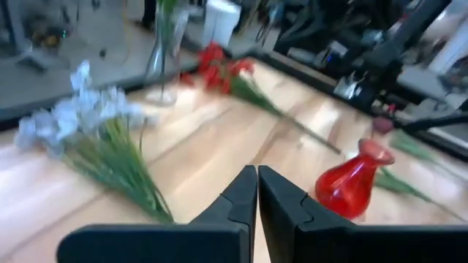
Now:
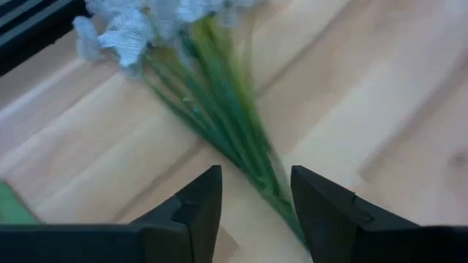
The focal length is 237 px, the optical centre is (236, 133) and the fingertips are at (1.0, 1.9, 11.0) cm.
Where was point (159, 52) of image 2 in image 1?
[82, 142]
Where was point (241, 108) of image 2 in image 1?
[136, 161]
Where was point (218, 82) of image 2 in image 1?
[122, 150]
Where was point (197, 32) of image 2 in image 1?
[109, 126]
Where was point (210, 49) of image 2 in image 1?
[116, 134]
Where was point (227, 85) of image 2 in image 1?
[128, 150]
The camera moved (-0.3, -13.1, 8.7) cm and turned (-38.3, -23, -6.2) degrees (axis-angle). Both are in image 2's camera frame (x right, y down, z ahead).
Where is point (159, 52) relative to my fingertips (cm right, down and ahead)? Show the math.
In image 1: (82, 142)
Lens distortion: small
With the camera's turn undone = (82, 142) rotated by (38.3, 23, 6.2) degrees = (186, -41)
Disparity in y = -41 − 52 = -93 px
Pixels from centre = -41 − 133 = -174 px
Depth = (focal length × move down − pixels from centre × move ahead) ÷ disparity = (237 × (-13.1) − (-174) × 8.7) ÷ (-93) = (-3104.7 − (-1513.8)) ÷ (-93) = -1590.9 ÷ (-93) = 17.1 cm
Right of the camera = (x − centre x) × depth ÷ focal length = (159 − 236) × 17.1 ÷ 237 = -5.6 cm
Down from the camera = (y − centre y) × depth ÷ focal length = (52 − 133) × 17.1 ÷ 237 = -5.8 cm
Offset = (right, down, depth) − fingertips = (-5.6, -5.8, 17.1) − (1.0, 1.9, 11.0) = (-6.6, -7.7, 6.1) cm
Between the fingers? no
